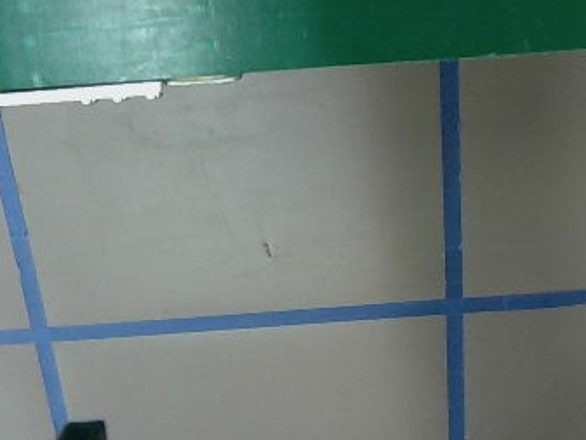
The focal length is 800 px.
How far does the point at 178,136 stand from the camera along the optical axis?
1.399 ft

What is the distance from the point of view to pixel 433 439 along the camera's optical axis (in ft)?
1.657

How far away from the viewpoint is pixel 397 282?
1.512ft

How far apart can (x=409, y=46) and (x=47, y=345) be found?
0.938ft

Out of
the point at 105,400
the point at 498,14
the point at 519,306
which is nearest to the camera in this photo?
the point at 498,14

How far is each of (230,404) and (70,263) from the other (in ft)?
0.423

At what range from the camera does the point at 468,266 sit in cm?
45.5

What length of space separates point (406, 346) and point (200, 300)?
122 millimetres

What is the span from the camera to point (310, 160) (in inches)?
16.96

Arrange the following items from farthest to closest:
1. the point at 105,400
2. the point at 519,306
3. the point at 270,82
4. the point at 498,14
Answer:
the point at 105,400 → the point at 519,306 → the point at 270,82 → the point at 498,14

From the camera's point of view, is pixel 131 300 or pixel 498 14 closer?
pixel 498 14

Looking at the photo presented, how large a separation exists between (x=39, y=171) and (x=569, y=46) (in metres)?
0.278

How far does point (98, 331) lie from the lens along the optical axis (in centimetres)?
47.8

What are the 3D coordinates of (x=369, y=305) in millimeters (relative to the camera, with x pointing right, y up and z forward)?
(44, -48, 467)

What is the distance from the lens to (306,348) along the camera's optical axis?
48.0 centimetres

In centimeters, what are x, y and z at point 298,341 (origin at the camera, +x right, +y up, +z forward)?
(0.3, -7.0, 47.8)

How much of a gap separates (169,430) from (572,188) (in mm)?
278

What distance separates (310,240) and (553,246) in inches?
5.30

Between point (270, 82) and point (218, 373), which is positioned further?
point (218, 373)

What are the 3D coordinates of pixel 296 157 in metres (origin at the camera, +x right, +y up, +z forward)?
(0.002, 0.034, 0.430)

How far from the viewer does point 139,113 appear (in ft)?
1.383

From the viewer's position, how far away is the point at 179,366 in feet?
1.598

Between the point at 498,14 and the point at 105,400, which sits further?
the point at 105,400
